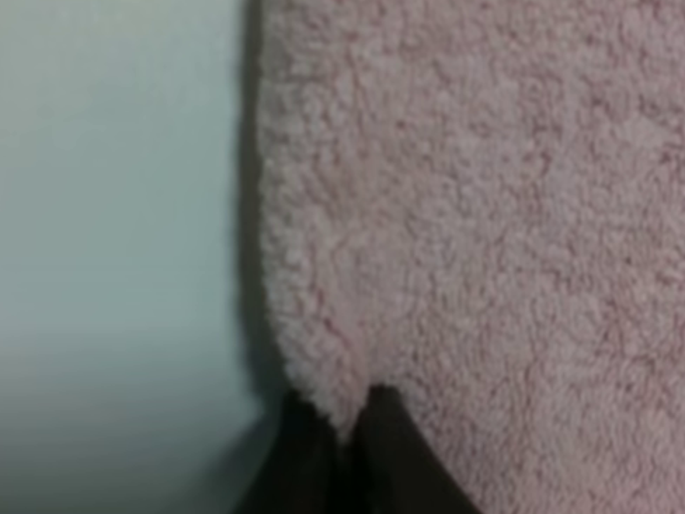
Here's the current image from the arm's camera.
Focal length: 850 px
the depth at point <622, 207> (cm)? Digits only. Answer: 11.4
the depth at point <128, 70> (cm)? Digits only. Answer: 9.8
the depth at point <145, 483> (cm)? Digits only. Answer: 11.4
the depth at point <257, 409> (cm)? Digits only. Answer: 11.5
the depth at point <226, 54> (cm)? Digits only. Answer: 10.1
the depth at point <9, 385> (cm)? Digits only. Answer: 10.5
